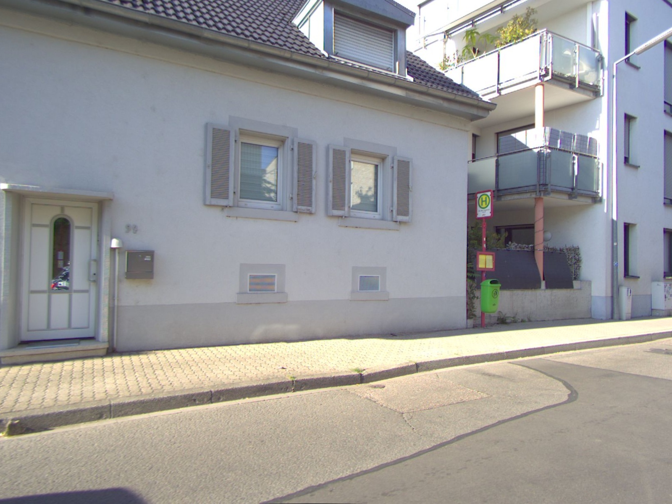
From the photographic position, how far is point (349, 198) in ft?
26.5

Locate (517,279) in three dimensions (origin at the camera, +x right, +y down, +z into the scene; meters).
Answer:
(4.67, 0.67, 10.94)

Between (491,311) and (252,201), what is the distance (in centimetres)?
669

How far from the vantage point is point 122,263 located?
5881mm

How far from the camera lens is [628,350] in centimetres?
727

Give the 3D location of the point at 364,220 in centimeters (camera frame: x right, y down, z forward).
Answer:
(54, -59, 805)

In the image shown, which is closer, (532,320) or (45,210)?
(45,210)

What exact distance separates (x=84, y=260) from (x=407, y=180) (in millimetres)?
5959

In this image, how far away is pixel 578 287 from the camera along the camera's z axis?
12230mm

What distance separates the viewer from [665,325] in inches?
416

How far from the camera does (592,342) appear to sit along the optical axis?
7.87m

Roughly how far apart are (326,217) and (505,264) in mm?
5539

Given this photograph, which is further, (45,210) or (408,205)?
(408,205)

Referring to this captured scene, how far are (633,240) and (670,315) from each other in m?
2.54

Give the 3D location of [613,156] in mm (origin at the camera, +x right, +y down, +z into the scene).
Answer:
(8125, -2691, 12595)

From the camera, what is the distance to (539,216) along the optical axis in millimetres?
13364

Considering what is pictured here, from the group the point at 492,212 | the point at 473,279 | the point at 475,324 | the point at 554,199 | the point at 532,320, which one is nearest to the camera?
the point at 475,324

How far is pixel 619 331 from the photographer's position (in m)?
9.39

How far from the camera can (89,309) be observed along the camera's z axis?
19.4 feet

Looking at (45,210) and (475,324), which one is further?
(475,324)

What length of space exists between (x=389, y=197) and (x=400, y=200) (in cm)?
27

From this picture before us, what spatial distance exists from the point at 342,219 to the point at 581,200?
8.50 m

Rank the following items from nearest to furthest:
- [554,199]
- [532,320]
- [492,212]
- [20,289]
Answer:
1. [20,289]
2. [532,320]
3. [554,199]
4. [492,212]
